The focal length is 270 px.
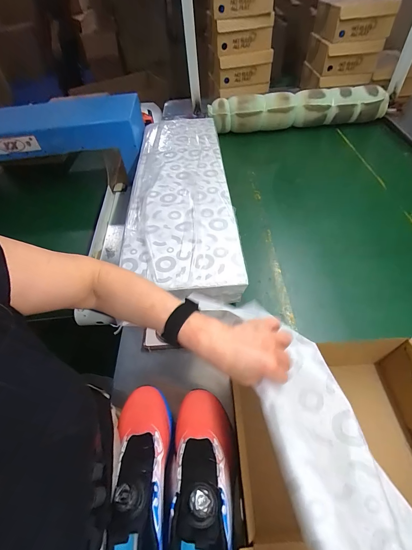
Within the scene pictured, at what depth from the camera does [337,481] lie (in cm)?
34.8

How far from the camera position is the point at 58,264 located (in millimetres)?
334

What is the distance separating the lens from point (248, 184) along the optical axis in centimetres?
101.0

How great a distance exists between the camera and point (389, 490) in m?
0.356

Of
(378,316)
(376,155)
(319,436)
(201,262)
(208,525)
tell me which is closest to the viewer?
(208,525)

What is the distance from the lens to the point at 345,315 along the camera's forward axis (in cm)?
77.3

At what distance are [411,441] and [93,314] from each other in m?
0.745

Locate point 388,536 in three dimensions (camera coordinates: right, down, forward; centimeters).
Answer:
(20.0, 28.5, 30.0)

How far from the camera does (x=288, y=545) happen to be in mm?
330

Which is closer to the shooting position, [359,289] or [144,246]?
[144,246]

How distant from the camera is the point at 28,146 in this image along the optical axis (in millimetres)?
1000

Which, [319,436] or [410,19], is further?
[410,19]

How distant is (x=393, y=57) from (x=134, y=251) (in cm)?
162.9

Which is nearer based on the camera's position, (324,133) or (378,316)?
(378,316)

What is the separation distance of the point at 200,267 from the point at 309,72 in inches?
58.59

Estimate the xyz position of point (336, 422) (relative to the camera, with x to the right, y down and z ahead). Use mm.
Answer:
(187, 211, 393)

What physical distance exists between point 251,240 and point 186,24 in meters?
0.952

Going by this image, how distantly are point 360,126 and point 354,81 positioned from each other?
0.235 m

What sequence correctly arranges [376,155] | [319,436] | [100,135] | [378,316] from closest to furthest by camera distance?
[319,436]
[378,316]
[100,135]
[376,155]

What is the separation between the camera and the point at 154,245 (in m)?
0.669

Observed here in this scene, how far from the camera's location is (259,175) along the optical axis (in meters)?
1.047

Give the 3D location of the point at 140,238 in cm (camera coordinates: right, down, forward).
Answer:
(-16.1, -9.0, 68.0)

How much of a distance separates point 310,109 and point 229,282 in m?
1.033
